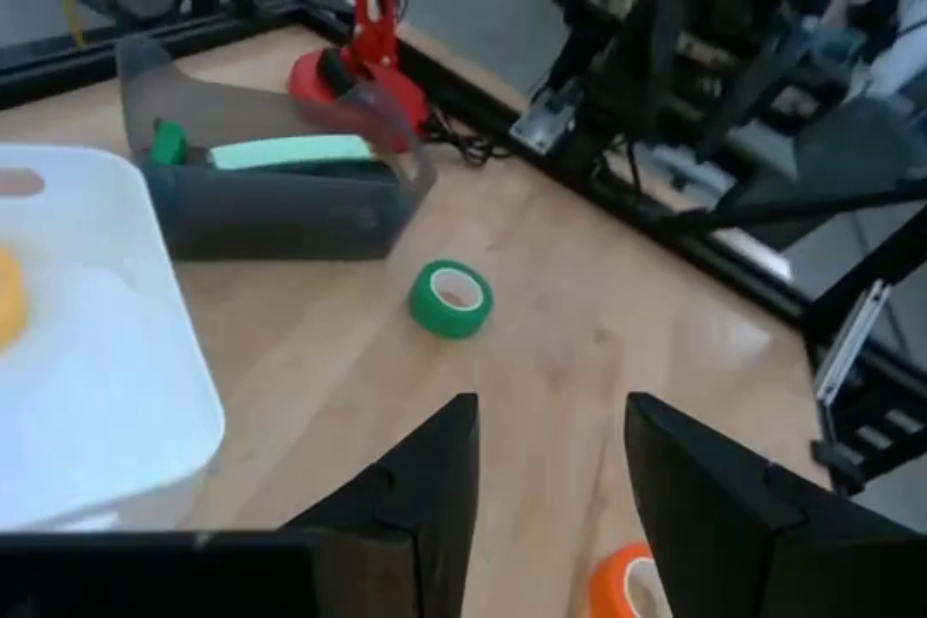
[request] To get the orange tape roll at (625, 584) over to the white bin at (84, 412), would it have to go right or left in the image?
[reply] left
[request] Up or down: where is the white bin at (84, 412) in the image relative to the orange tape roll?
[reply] up
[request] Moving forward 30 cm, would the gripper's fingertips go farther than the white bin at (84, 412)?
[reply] yes
